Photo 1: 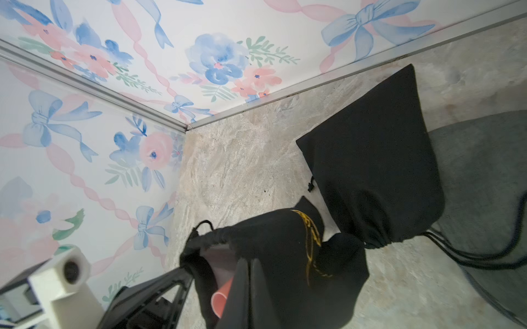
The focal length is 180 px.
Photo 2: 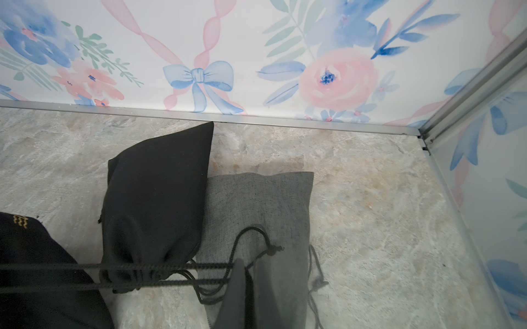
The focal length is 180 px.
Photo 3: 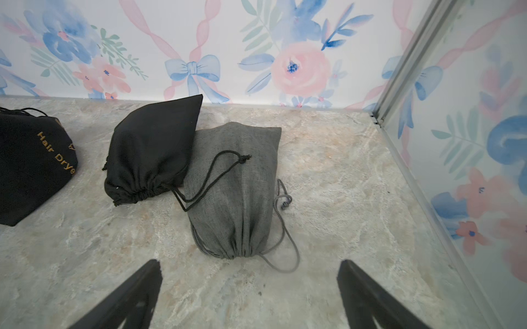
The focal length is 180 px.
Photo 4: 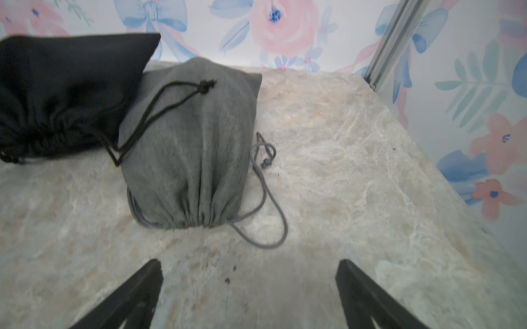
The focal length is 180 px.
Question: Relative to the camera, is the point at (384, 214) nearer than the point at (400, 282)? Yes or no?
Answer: No

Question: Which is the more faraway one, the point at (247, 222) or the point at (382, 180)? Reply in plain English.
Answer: The point at (382, 180), by depth.

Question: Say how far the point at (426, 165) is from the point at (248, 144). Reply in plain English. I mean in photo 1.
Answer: Around 380 mm.

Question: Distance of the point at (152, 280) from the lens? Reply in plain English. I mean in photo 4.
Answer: It's roughly 86 mm from the lens.

